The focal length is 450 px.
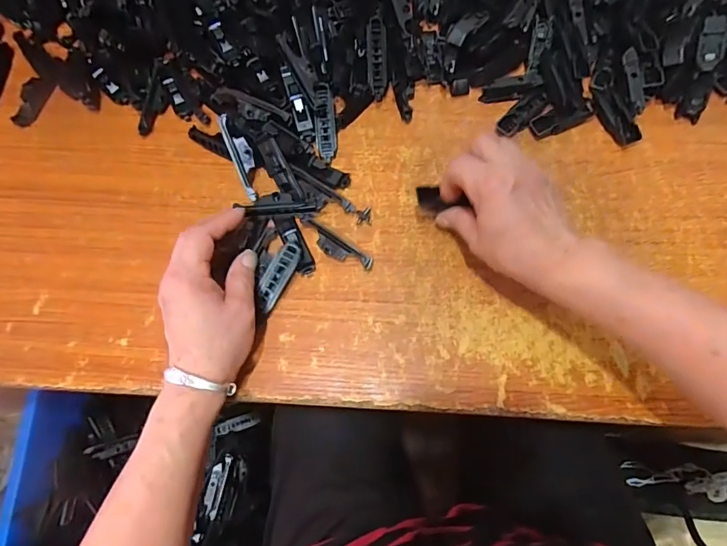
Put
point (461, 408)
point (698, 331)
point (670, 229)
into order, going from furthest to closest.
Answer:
1. point (670, 229)
2. point (461, 408)
3. point (698, 331)

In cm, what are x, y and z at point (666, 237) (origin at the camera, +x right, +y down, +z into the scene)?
(27.5, -3.3, 40.9)

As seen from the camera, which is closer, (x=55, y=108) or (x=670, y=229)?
(x=670, y=229)

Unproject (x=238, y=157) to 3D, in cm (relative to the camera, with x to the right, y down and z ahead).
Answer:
(-11.7, -10.8, 42.2)

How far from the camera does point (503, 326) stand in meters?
0.388

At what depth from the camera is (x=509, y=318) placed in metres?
0.391

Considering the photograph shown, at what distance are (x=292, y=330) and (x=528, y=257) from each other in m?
0.204

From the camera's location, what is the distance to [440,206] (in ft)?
1.299

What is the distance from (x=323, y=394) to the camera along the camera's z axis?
1.235 ft

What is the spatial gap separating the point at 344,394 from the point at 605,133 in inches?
14.02

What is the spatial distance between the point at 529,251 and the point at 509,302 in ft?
0.277

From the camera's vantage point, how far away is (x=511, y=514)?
422 millimetres

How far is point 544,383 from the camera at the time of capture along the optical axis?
37.1cm

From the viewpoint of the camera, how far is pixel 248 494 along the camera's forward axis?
66.3 cm

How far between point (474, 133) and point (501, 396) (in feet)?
0.837

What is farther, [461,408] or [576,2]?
[576,2]

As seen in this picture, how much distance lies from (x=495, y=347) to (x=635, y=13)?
0.352 m

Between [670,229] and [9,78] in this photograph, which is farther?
[9,78]

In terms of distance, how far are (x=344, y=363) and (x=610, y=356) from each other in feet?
0.728

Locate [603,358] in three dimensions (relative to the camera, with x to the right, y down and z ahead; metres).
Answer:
(0.200, 0.071, 0.375)

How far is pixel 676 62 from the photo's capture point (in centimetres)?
43.0

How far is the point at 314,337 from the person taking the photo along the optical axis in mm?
394

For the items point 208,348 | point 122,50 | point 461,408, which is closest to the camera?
point 208,348
